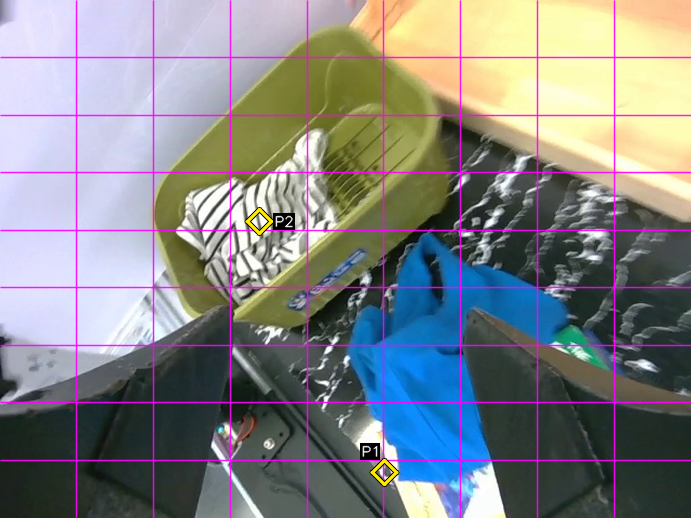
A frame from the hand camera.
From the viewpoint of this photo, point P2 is 60 cm away.
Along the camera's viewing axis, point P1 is 52 cm out.
